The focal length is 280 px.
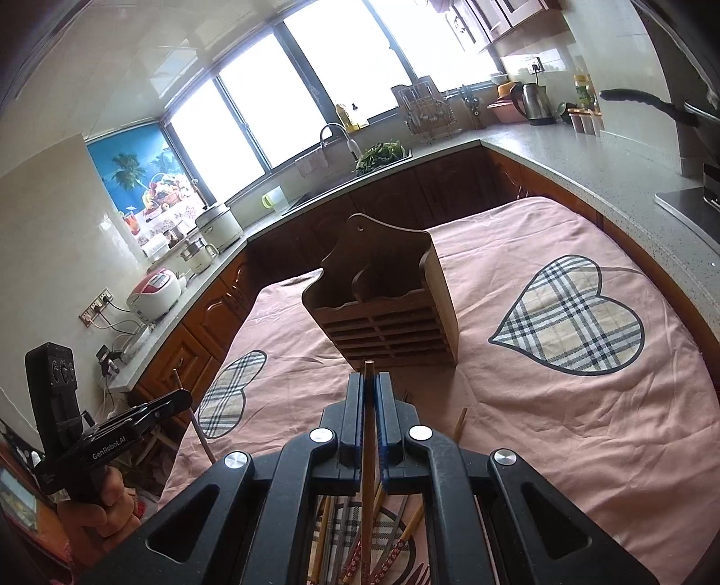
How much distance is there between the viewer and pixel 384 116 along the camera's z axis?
5.022ft

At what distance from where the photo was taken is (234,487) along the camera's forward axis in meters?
0.053

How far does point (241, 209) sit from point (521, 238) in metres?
2.206

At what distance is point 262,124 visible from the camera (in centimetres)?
174.5

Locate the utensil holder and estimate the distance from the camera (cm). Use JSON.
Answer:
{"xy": [383, 306], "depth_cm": 28.1}

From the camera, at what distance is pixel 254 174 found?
2.013 m

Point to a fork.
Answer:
(420,573)

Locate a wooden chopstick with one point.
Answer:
(368, 432)

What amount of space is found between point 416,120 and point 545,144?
3.030 feet

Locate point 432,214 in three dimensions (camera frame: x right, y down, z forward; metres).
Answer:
(0.341, -0.481, 1.338)

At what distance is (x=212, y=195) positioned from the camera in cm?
212.5

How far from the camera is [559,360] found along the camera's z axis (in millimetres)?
241

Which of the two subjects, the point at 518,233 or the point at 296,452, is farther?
the point at 518,233

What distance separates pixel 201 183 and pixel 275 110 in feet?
3.178

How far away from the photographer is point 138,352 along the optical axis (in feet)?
3.004

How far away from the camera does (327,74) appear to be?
1459mm

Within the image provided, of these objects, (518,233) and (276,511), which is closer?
(276,511)

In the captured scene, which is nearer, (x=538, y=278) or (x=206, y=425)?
(x=538, y=278)

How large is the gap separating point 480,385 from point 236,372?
0.455 metres

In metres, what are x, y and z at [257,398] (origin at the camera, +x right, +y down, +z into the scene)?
(-0.179, 0.149, 0.417)
